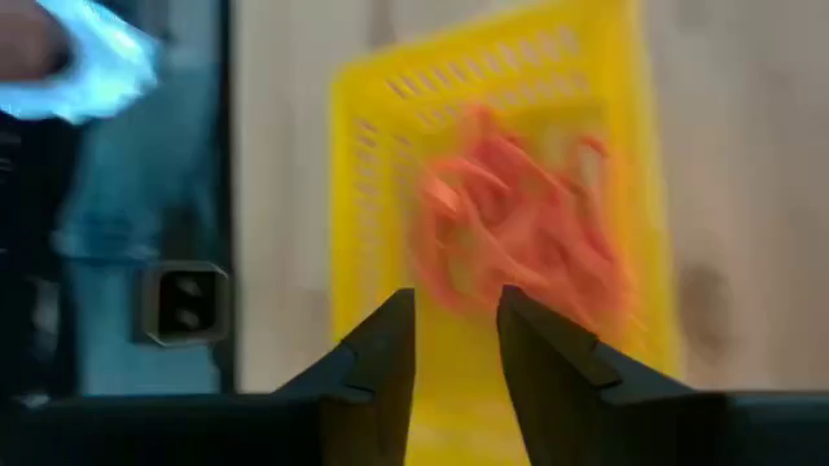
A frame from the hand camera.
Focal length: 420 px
**The yellow basket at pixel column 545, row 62: how far in front of the fingers, along the direction the hand points?
(a) 5 inches
(b) 3 inches**
(b) 3 inches

**On which side, left or right, of the fingers is the yellow basket?
(a) right
(b) left**
(a) right

